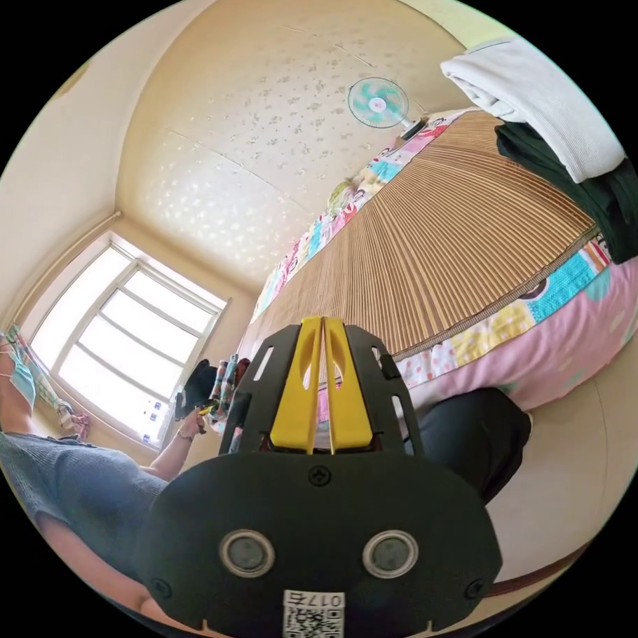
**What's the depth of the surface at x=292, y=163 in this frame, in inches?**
62.3

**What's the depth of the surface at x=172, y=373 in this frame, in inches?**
75.2

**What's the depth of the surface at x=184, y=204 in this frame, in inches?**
74.4

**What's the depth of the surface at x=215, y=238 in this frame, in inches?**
88.4

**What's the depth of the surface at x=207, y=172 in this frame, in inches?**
64.1

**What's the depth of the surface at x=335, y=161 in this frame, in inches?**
60.5

